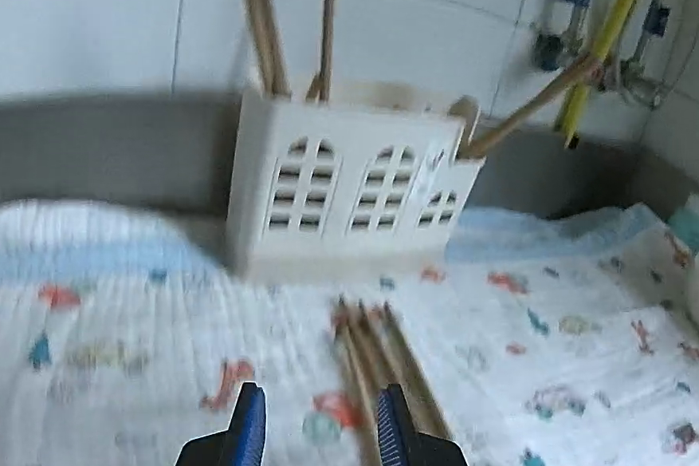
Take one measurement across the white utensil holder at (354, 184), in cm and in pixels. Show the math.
True size ≈ 15.0 cm
Edge pixels: (353, 83), (357, 275)
Size in pixels = √((357 - 353)² + (275 - 83)²) = 192 px
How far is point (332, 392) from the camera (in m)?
0.290
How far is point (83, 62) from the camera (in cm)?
32.3
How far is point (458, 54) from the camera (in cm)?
43.7
